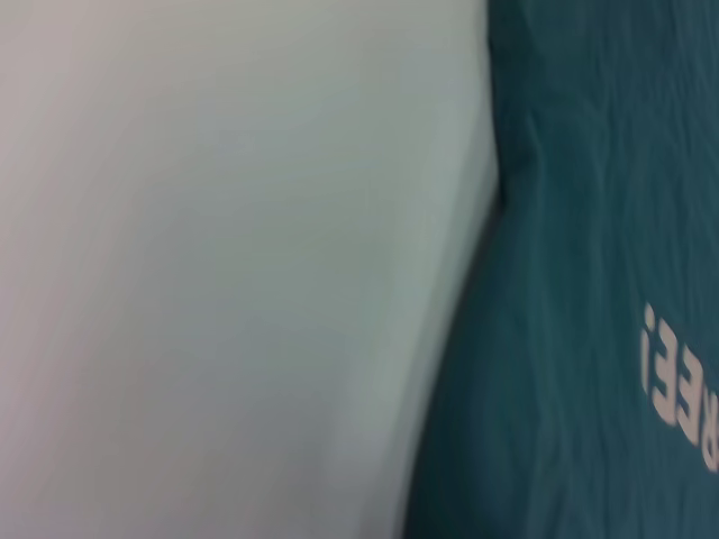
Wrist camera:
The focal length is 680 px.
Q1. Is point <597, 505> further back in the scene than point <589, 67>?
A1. no

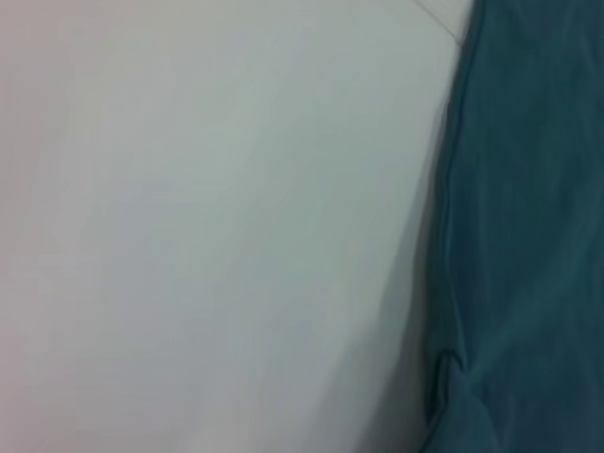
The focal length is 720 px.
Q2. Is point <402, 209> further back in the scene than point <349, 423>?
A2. yes

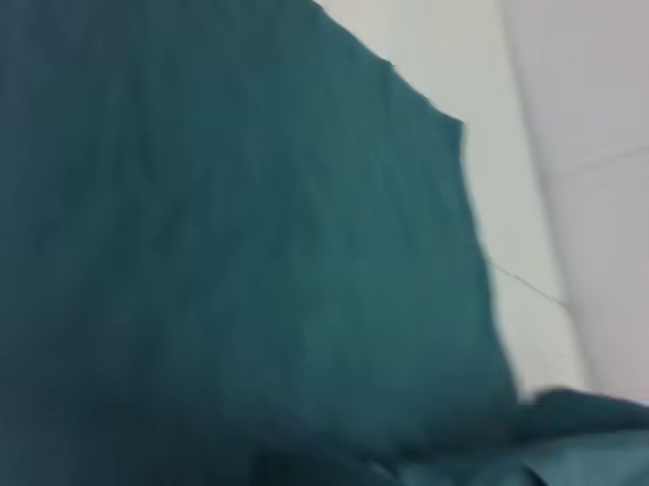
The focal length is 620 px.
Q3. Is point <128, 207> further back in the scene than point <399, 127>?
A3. no

